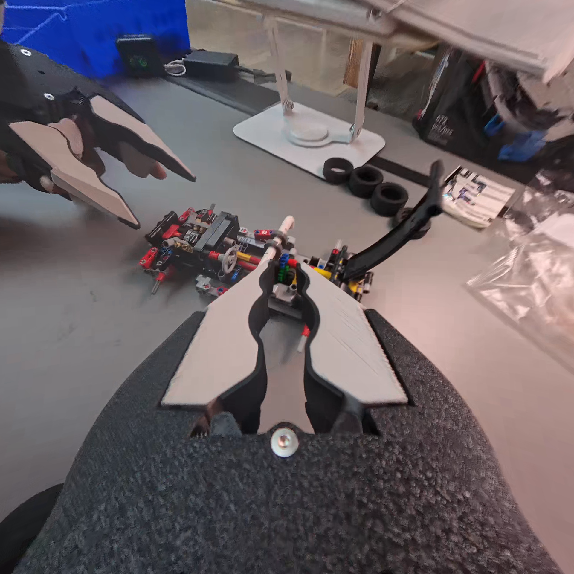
Q1. What is the distance between the camera and the spot at pixel (548, 186) in inches? A rough figure will do.
A1. 13

Q2. The spot at pixel (320, 134) is how far from the camera in inches? A rough figure will do.
A2. 16

Q3. How much is the distance from the spot at pixel (320, 134) to the spot at pixel (207, 395) in inches? A rough figure will do.
A3. 17

Q4. What's the camera's distance to the spot at pixel (465, 37) in inches? A rough figure will do.
A4. 8

Q5. Estimate the distance between the camera and the spot at pixel (378, 87). Report lengths in inches. A rough figure will do.
A5. 89

Q6. Based on this photo, what's the distance between the spot at pixel (378, 87) and the spot at pixel (548, 186) in inches? A rough figure will do.
A6. 104

Q7. Find the real distance, not the image one, between the spot at pixel (465, 37) and the spot at pixel (534, 384). Report lengths in inches. A rough figure will do.
A7. 12

Q8. depth of the spot at pixel (440, 54)
Report lengths in inches. A rough figure will do.
A8. 14

